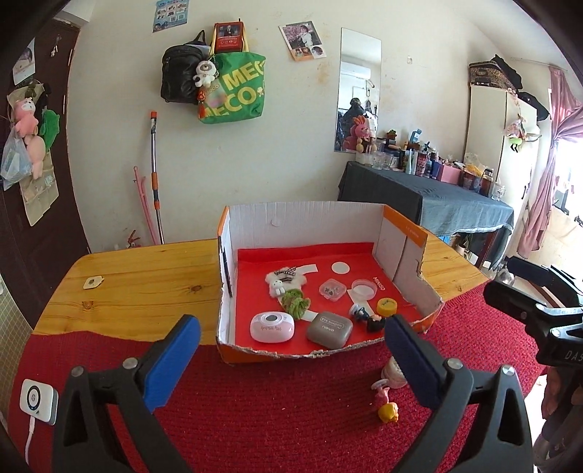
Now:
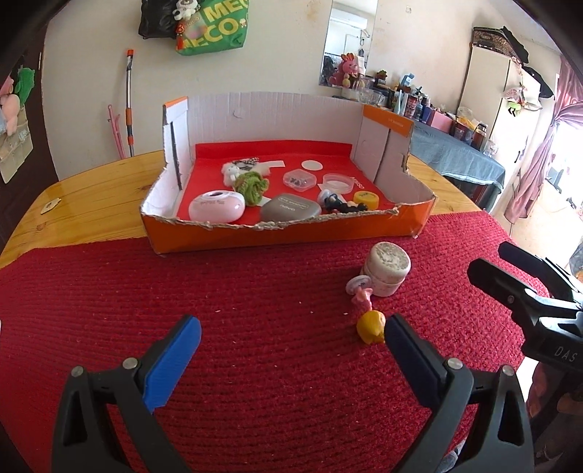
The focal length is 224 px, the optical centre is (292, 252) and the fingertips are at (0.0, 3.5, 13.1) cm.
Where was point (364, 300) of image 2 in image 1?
[384, 396]
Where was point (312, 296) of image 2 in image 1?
[347, 394]
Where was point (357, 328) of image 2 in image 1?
[378, 414]
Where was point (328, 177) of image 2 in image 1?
[355, 284]
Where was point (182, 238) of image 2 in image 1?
[251, 359]
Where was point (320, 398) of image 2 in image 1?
[354, 458]
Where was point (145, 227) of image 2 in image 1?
[220, 349]
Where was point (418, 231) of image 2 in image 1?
[428, 327]
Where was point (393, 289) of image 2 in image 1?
[404, 383]
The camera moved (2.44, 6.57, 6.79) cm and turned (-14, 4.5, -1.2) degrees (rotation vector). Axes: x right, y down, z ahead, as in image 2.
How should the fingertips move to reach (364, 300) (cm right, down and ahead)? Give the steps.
In image 1: (384, 396)
Lens distortion: too large to triangulate
Estimated depth ≈ 14.6 cm
Right of the camera ≈ 5.0 cm
Down from the camera ≈ 3.3 cm
From the fingertips = (right, down, depth) - fingertips = (5.0, 3.3, 14.6) - (0.0, 3.5, 13.1) = (5.0, -0.2, 1.5) cm
Would the fingertips close on that exact spot? no
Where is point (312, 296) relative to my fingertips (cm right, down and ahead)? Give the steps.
In image 1: (347, 394)
Lens distortion: too large to triangulate
Estimated depth ≈ 16.3 cm
Right of the camera = (x - centre x) · depth / focal length = (312 - 292) · 16.3 / 224 = 1.5 cm
Down from the camera = (y - centre y) · depth / focal length = (296 - 252) · 16.3 / 224 = 3.2 cm
From the fingertips = (right, down, depth) - fingertips = (1.5, 3.2, 16.3) - (0.0, 3.5, 13.1) = (1.5, -0.3, 3.2) cm
Would the fingertips close on that exact spot? no
